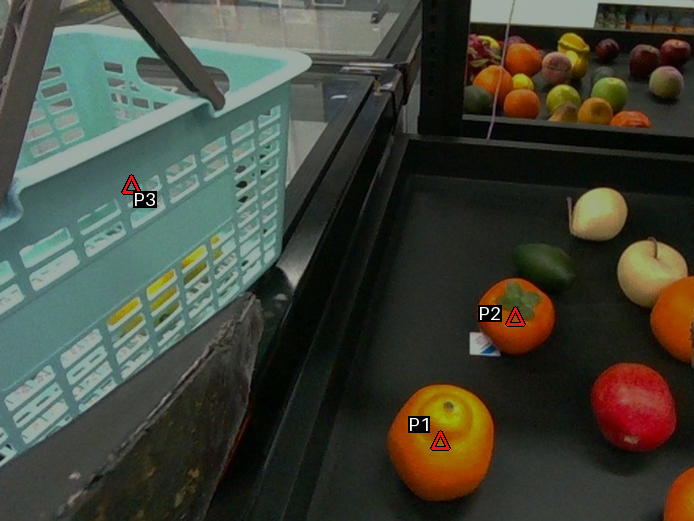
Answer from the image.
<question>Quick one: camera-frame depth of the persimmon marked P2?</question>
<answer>599 mm</answer>
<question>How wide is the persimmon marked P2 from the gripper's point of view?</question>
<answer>86 mm</answer>
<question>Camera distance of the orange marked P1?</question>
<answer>452 mm</answer>
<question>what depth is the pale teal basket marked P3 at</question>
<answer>293 mm</answer>
